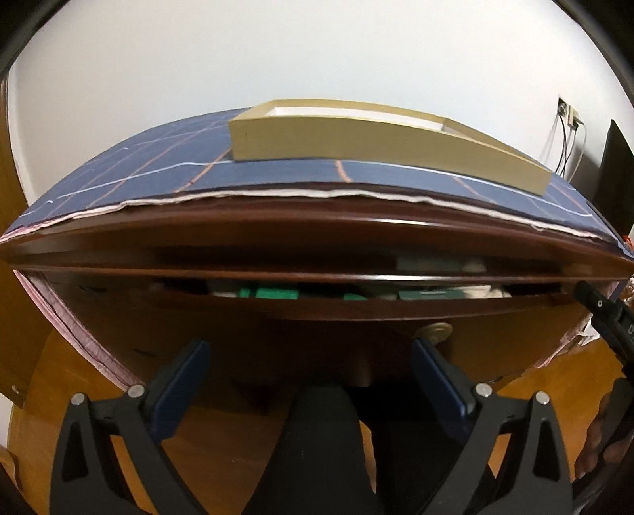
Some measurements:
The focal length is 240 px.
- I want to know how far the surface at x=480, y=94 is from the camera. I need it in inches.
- About 17.3 in
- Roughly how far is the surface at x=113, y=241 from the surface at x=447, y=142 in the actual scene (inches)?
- About 9.6 in
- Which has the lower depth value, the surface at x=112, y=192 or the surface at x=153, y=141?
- The surface at x=112, y=192
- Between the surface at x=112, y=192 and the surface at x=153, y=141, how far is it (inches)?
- About 9.2 in
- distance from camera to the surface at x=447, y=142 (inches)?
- About 5.7 in
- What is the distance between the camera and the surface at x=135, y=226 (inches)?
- About 4.3 in
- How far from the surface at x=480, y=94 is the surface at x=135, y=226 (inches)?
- About 33.6 in
